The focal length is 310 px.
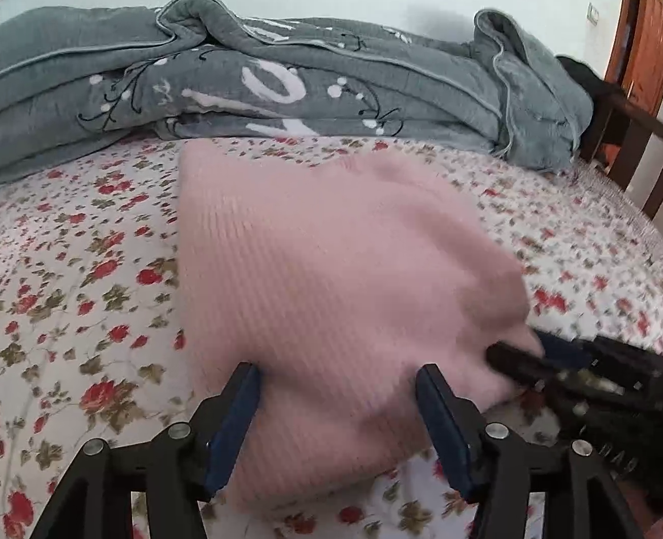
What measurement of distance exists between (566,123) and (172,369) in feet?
2.597

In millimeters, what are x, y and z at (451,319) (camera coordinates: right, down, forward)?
(60, 25, 147)

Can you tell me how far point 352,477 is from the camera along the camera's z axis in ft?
0.323

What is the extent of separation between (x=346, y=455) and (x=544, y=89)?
74.4cm

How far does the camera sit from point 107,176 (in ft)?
1.006

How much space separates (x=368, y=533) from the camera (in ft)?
0.314

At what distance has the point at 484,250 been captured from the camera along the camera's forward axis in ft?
0.541

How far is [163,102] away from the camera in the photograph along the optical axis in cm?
34.0

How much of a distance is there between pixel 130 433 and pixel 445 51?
3.039 ft

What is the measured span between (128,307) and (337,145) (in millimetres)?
359

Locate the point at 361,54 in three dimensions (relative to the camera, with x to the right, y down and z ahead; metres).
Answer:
(0.046, -0.347, 0.414)

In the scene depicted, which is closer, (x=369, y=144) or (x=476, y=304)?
(x=476, y=304)

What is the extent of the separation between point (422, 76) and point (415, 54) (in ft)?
0.244

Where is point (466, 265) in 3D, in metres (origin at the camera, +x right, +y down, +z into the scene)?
(0.076, -0.003, 0.165)

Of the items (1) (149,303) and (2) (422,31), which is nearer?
(1) (149,303)

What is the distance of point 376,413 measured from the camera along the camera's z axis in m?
0.105

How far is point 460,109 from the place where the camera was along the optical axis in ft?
1.559

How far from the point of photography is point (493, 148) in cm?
55.8

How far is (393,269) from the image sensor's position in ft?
0.474

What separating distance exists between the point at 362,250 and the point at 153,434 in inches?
5.33

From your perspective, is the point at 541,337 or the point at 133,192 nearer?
the point at 541,337

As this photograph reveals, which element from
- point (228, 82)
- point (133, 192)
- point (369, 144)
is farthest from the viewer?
point (369, 144)

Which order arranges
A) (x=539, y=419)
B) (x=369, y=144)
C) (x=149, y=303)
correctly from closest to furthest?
1. (x=539, y=419)
2. (x=149, y=303)
3. (x=369, y=144)
